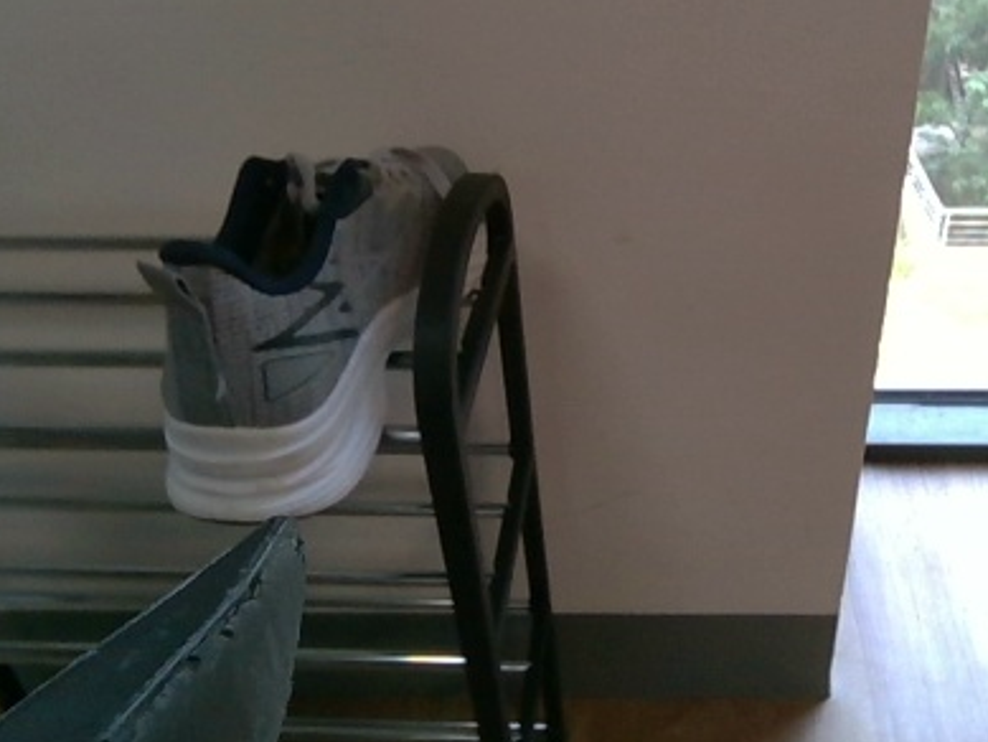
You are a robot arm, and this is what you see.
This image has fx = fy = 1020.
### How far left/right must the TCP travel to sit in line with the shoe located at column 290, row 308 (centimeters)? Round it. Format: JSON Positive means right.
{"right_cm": -15}

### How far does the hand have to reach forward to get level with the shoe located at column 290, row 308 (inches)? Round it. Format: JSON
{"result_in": 11}

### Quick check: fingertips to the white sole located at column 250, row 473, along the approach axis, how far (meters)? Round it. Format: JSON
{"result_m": 0.25}

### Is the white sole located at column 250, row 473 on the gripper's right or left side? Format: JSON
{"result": "left"}

